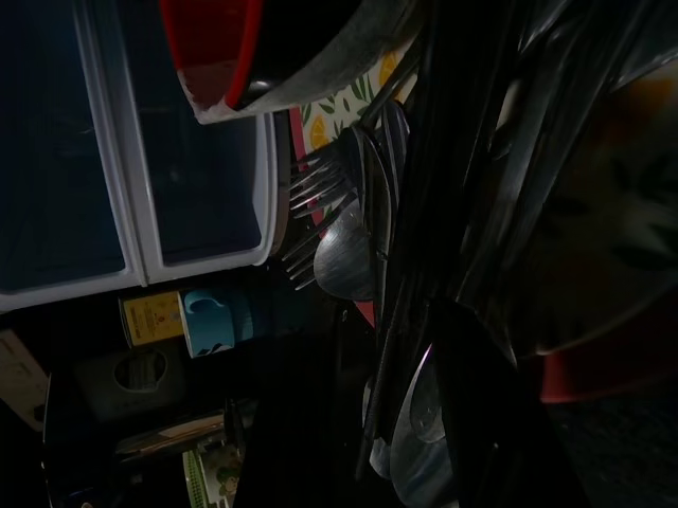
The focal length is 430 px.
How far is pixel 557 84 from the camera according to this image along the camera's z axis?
0.08 metres

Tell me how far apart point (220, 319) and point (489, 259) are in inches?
16.07

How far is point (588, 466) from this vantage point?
0.380 feet

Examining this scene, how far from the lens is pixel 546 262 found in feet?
0.32

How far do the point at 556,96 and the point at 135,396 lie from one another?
2.028 feet

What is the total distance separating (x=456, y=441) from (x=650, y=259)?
55mm

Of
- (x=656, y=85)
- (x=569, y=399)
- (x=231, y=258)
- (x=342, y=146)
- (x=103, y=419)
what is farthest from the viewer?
(x=103, y=419)

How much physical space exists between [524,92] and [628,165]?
0.02m

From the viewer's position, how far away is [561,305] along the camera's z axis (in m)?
0.10

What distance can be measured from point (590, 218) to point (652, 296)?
0.070 feet

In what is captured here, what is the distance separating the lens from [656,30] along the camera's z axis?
2.84 inches

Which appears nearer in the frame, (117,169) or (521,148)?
(521,148)

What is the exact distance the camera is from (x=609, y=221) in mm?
91

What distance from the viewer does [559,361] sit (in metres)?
0.10

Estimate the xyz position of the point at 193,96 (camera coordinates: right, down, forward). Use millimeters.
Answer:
(-58, -60, 164)

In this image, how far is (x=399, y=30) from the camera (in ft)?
0.36

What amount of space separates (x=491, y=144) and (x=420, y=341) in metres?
0.05

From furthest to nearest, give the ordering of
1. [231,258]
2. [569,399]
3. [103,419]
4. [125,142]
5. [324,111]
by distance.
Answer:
[103,419] → [231,258] → [125,142] → [324,111] → [569,399]

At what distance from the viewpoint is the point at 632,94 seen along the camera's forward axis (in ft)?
0.25

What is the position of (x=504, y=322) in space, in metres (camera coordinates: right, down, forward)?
(0.041, 0.017, 0.109)

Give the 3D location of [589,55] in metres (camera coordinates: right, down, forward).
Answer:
(0.043, -0.035, 0.074)

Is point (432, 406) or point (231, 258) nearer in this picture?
point (432, 406)

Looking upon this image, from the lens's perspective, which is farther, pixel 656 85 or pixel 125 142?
pixel 125 142
